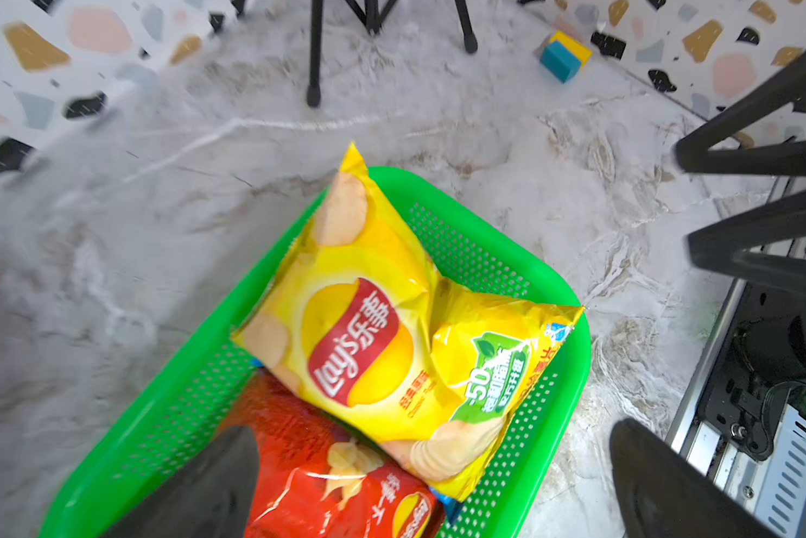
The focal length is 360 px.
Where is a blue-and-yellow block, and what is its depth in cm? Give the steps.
Pixel: (565, 56)
Opposite edges: (546, 42), (579, 69)
Size in pixels = √((579 − 546)² + (69 − 42)²) = 43 px
Real size ≈ 5.8 cm
Depth = focal length × real size / size in pixels = 360 × 5.8 / 43 = 48.6 cm
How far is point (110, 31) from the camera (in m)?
0.430
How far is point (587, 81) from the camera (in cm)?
52.1
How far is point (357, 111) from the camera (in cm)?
47.2
